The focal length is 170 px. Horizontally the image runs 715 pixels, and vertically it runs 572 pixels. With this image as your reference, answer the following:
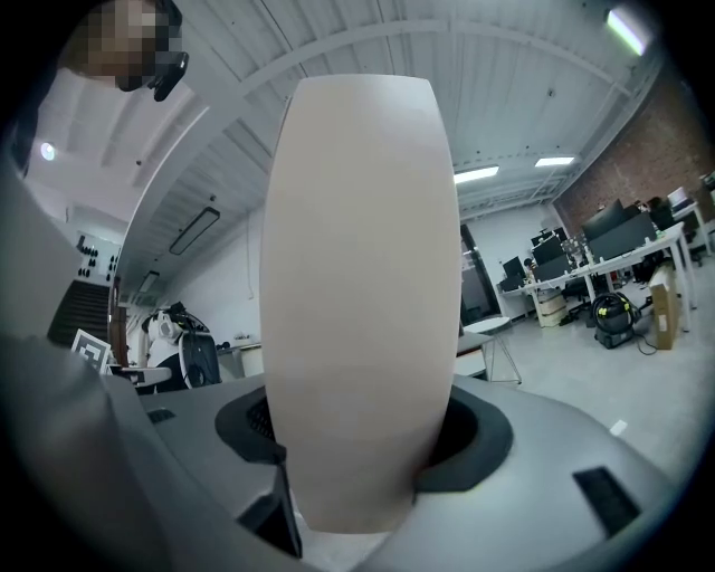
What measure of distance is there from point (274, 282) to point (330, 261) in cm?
2.3

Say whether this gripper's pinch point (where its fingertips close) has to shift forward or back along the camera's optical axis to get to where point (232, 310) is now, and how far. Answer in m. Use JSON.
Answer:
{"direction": "forward", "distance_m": 1.746}

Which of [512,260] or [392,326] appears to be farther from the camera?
[512,260]

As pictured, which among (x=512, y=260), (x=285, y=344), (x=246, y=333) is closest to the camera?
(x=285, y=344)

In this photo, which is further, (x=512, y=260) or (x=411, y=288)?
(x=512, y=260)

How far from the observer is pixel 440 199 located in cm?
6.3

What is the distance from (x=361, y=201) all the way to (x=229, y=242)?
112.08 inches

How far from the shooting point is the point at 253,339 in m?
1.688

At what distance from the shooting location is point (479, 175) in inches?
70.85

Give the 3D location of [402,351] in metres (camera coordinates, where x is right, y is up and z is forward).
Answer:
(0.017, -0.025, 0.062)

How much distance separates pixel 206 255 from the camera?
7.453 ft

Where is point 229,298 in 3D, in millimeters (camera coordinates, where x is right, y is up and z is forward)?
(-1680, -158, 1904)

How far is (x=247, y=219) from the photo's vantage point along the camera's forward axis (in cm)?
207.0

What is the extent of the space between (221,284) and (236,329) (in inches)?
28.58

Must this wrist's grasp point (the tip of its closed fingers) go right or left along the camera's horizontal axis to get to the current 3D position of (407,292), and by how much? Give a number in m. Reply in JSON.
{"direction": "right", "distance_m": 0.026}

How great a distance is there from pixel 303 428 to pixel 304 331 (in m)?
0.047

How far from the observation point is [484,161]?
2.000 m

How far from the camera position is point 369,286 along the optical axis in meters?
0.062

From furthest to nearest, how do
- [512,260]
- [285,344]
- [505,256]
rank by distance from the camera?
[505,256] > [512,260] > [285,344]

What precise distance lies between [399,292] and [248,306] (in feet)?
7.111

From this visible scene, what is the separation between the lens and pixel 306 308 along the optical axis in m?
0.061

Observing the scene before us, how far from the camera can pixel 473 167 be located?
6.950 ft

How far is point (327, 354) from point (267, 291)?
3.4 cm

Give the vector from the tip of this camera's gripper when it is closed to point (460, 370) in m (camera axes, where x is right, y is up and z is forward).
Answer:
(0.572, -0.406, 0.681)

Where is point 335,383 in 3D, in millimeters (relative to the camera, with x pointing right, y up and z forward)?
(-9, -38, 61)

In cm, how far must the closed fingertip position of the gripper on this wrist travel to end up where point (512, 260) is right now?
386.6
